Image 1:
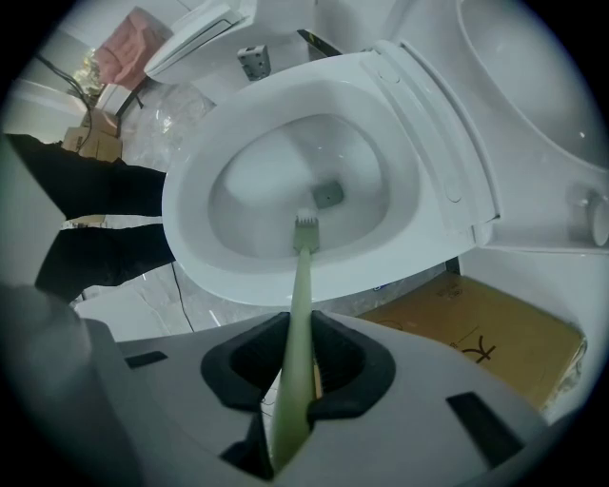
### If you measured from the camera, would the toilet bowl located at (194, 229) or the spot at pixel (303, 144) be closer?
the toilet bowl located at (194, 229)

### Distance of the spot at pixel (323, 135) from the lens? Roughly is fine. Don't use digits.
twenty-seven centimetres

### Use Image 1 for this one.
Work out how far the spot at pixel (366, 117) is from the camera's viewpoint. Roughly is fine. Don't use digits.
eighteen centimetres

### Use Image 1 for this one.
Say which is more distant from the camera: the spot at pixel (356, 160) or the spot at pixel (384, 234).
the spot at pixel (356, 160)

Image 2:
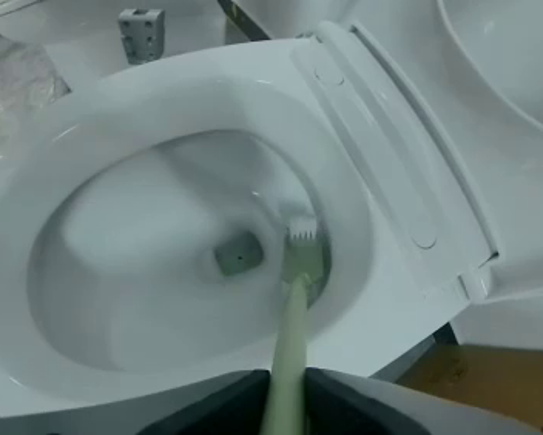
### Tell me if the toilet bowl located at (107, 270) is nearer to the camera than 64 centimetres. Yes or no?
yes

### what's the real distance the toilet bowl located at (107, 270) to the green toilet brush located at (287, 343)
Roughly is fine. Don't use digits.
twenty-nine centimetres

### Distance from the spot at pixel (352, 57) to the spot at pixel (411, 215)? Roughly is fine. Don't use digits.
eighteen centimetres

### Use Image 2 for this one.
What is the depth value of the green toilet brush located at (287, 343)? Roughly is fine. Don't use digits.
eleven centimetres

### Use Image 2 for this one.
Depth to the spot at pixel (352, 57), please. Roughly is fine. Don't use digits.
twenty-three centimetres

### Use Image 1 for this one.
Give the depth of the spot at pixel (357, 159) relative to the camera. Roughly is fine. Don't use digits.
twenty-nine centimetres

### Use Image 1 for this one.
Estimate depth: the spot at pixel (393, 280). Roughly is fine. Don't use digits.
sixteen centimetres

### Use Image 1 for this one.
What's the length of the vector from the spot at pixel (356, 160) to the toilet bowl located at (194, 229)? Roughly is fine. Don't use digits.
thirty-six centimetres

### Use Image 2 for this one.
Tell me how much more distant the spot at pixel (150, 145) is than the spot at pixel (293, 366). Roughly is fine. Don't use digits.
fifteen centimetres

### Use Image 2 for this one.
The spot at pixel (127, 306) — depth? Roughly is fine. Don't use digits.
twenty-eight centimetres

